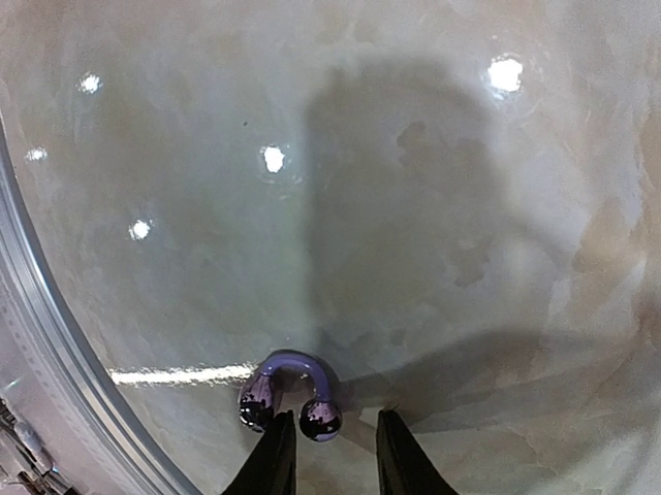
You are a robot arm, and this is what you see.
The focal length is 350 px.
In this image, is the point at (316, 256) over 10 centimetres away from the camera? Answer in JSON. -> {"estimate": false}
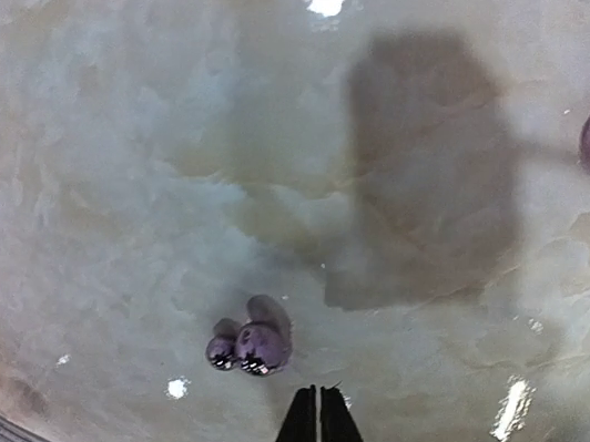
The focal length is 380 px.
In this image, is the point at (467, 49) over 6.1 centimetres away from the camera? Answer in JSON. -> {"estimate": true}
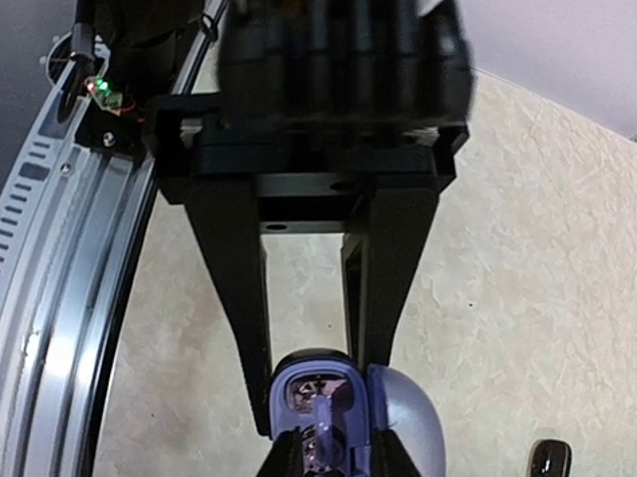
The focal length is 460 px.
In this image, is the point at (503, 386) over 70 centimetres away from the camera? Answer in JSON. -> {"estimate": false}
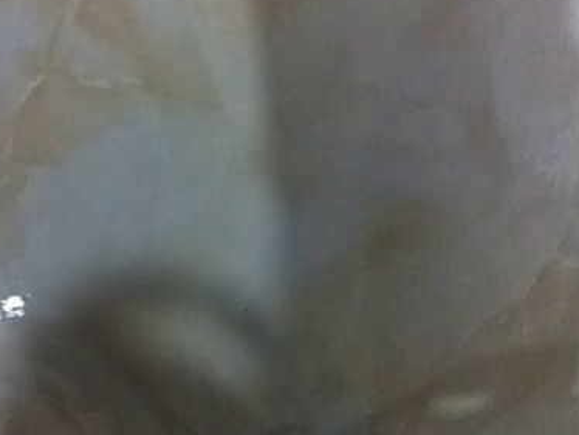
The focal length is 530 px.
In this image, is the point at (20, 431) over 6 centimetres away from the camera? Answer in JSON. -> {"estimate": true}
